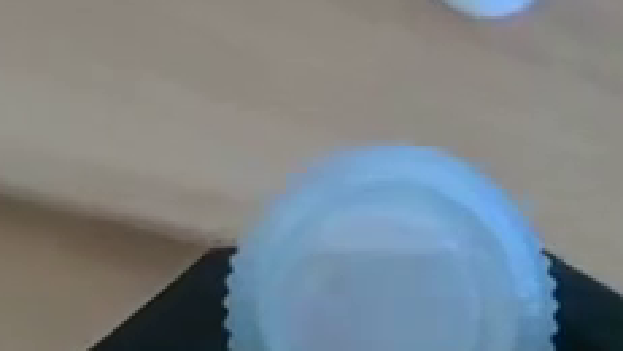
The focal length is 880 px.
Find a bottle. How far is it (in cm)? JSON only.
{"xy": [389, 309], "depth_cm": 8.3}
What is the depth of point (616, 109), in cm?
21.3
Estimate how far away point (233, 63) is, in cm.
21.5
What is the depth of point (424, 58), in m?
0.217
